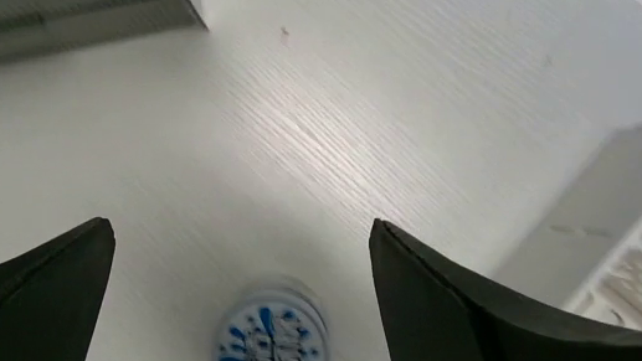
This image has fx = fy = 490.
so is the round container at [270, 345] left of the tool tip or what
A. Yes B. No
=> B
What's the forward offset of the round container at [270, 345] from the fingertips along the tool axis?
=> 1.0 cm
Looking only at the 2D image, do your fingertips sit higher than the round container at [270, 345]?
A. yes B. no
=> A
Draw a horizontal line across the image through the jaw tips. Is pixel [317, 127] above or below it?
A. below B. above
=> B
